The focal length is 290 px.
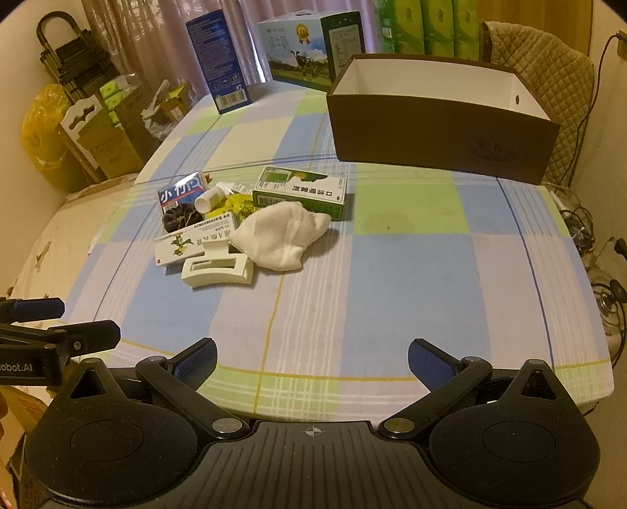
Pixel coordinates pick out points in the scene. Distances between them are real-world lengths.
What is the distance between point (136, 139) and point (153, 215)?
37.48 inches

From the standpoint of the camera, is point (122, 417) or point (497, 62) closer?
point (122, 417)

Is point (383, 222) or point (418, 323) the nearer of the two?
point (418, 323)

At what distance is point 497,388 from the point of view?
0.074 metres

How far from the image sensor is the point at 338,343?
0.281m

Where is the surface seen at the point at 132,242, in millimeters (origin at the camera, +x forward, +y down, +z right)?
(437, -50, -309)

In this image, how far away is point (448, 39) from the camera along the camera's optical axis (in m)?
0.468

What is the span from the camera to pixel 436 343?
10.25 inches

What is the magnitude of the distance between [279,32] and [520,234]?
721mm

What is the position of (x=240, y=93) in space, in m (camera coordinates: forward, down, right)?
(0.636, -0.454, -0.184)

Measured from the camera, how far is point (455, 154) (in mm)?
371

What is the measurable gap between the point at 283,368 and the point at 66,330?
20.0 centimetres

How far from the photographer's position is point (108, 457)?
3.8 cm

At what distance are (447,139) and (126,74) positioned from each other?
167.2cm

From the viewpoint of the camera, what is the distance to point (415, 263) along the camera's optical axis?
0.316 meters

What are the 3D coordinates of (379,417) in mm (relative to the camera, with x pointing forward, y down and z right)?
(233, 129, 59)

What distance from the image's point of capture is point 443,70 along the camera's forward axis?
44.4 centimetres

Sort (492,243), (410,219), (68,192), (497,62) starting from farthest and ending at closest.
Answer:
(68,192) > (497,62) > (410,219) > (492,243)

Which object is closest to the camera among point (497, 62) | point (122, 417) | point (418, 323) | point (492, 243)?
point (122, 417)

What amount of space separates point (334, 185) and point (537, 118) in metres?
0.307

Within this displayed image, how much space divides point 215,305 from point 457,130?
392 mm

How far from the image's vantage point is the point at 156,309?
34.5 cm

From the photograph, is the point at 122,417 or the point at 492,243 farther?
the point at 492,243
